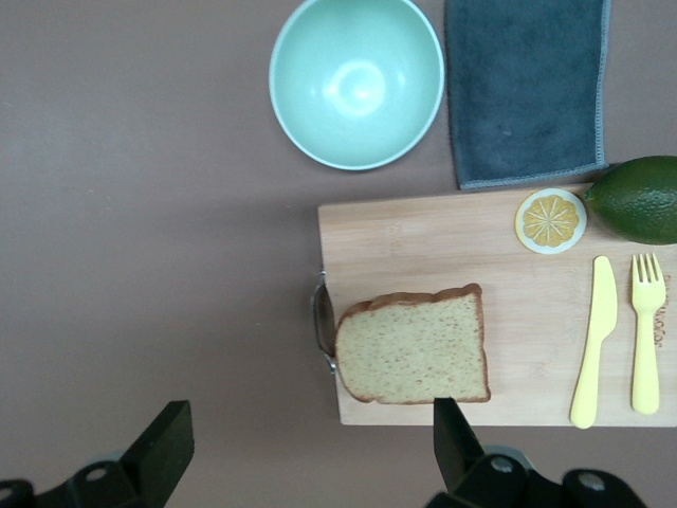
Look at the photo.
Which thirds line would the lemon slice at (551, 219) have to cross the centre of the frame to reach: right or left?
Left.
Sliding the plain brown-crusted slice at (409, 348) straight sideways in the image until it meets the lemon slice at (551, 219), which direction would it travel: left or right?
Right.
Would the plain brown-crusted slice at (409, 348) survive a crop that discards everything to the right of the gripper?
No.
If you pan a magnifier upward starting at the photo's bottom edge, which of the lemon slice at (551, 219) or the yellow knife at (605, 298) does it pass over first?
The yellow knife.
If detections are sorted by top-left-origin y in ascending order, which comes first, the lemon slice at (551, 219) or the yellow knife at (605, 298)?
The lemon slice.
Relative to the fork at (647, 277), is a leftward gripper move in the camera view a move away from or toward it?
Away from.
